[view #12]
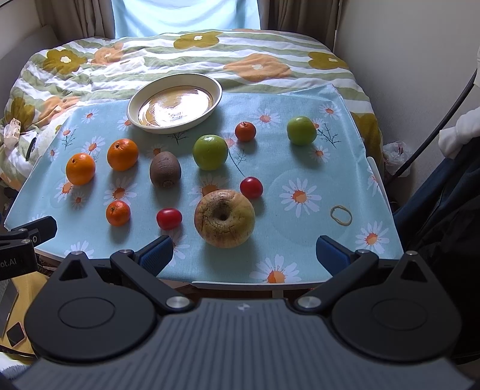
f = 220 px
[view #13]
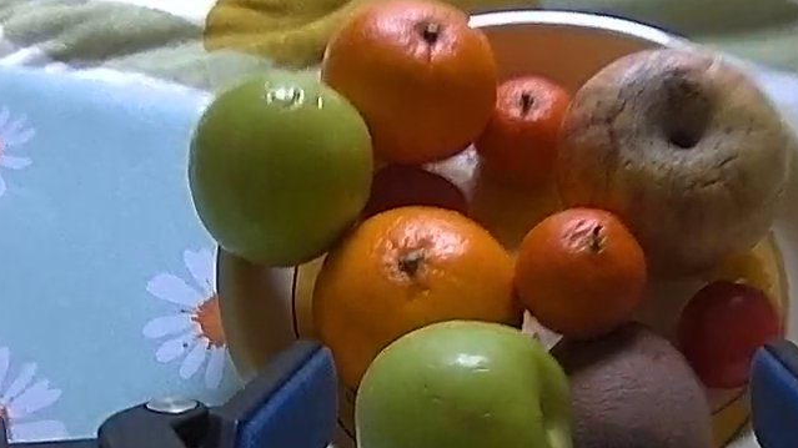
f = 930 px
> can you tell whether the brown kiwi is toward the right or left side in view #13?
right
